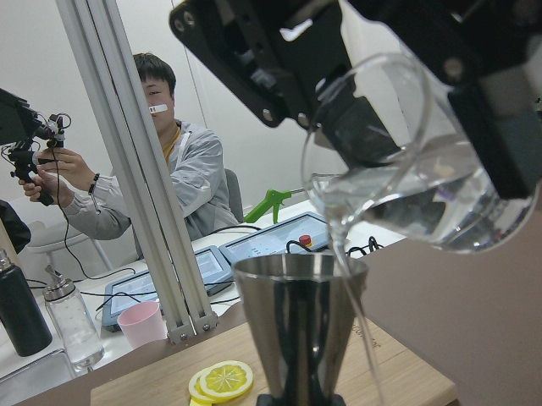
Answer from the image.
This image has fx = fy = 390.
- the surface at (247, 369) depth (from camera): 43.3 centimetres
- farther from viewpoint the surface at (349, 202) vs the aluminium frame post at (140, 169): the aluminium frame post at (140, 169)
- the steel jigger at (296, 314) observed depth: 12.0 centimetres
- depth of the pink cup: 68.5 centimetres
